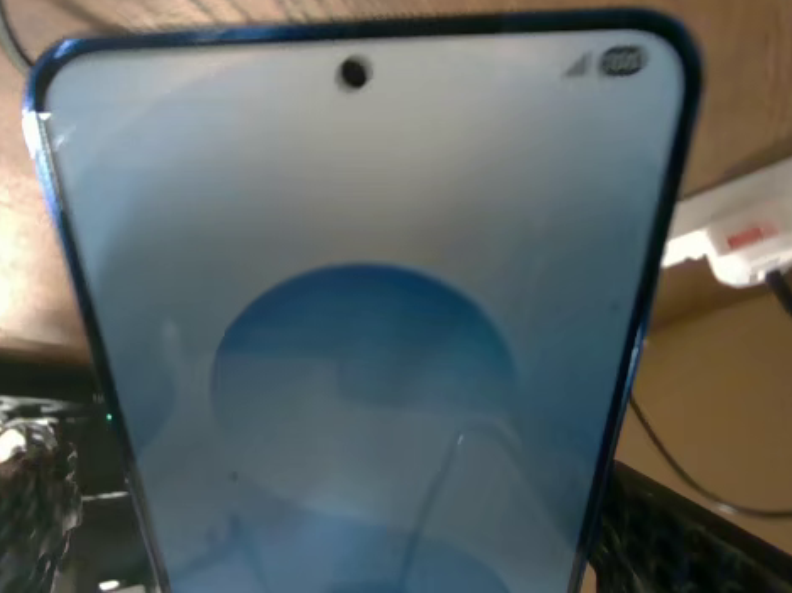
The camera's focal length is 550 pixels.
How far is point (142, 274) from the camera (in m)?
0.07
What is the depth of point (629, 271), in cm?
6.6
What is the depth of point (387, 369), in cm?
7.4
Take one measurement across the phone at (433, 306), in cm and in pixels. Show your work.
Real size: about 7.3 cm
Edge pixels: (85, 320), (651, 298)
Size in the image = sqrt((651 - 85)^2 + (320 - 298)^2) = 566 px
